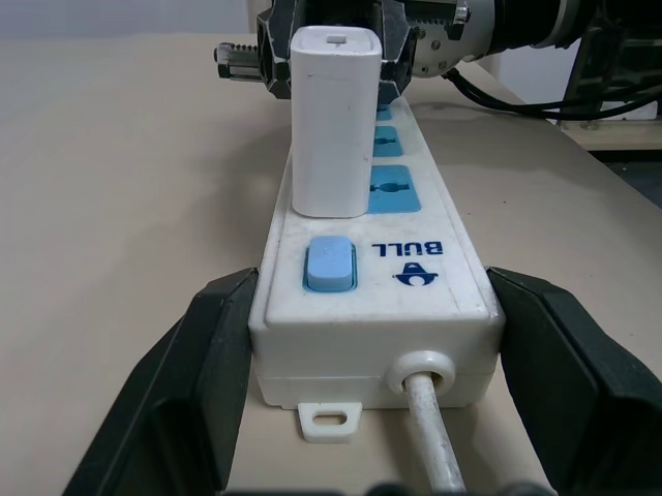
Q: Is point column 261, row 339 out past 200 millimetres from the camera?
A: no
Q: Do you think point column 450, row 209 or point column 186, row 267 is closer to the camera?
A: It's point column 450, row 209.
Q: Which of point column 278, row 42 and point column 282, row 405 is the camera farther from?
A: The more distant is point column 278, row 42.
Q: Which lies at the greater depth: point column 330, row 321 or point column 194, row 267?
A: My answer is point column 194, row 267.
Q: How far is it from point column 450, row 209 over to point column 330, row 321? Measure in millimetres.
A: Approximately 57 millimetres.
